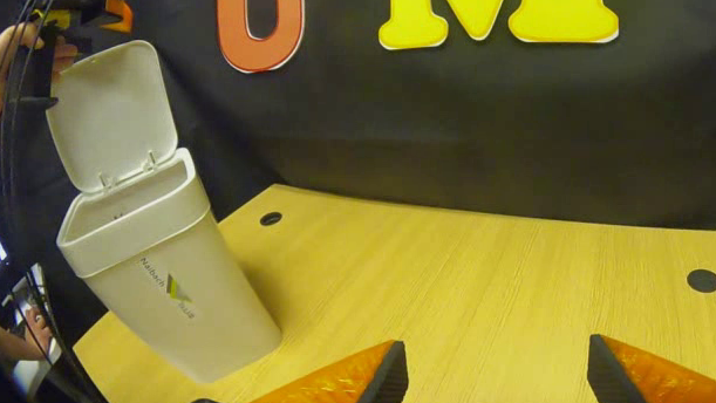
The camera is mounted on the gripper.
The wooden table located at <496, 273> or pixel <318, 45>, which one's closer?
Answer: The wooden table located at <496, 273> is nearer.
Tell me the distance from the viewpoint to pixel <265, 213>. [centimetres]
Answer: It's 92.0 centimetres away.
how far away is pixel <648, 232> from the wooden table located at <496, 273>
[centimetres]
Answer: My estimate is 29.6 centimetres.
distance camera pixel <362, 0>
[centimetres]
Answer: Pixel <362, 0> sits about 54.0 centimetres away.
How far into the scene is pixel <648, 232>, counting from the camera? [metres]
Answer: About 0.509 metres.
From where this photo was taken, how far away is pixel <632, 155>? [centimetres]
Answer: About 44.2 centimetres from the camera.
